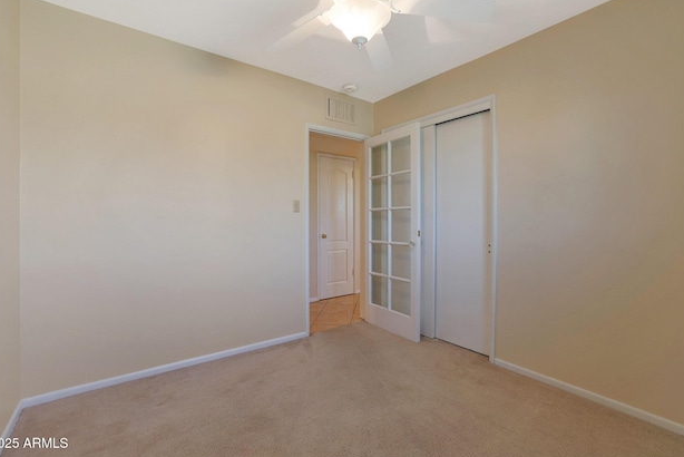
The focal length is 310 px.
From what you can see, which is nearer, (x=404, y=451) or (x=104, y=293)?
(x=404, y=451)

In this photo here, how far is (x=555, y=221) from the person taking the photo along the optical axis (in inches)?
82.2

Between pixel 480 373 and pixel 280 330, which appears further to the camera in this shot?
pixel 280 330

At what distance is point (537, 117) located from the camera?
2171 millimetres

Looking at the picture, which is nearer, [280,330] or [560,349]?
[560,349]

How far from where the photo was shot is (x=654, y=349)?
1710mm

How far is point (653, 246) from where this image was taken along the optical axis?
1.71 m

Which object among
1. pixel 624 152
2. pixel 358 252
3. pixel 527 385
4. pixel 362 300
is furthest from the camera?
pixel 358 252

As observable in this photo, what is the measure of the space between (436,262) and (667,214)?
159 cm

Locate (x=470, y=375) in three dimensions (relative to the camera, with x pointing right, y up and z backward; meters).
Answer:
(0.94, -1.07, -2.26)

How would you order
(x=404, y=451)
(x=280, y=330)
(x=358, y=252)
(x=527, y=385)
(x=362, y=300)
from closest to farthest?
(x=404, y=451), (x=527, y=385), (x=280, y=330), (x=362, y=300), (x=358, y=252)

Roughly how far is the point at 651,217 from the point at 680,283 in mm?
367

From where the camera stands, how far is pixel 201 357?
97.1 inches

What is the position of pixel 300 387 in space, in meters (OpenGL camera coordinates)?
(-0.28, -1.08, -2.11)

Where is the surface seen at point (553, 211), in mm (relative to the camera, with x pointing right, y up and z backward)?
(1441, 118, -2100)

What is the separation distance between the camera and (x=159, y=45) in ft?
7.36

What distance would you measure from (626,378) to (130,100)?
3602 millimetres

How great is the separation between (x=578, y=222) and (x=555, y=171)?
374mm

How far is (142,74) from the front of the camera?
2.18m

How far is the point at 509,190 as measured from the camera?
2333mm

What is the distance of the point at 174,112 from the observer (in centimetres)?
231

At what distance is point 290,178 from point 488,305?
2047 mm

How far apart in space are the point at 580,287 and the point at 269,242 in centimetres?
235
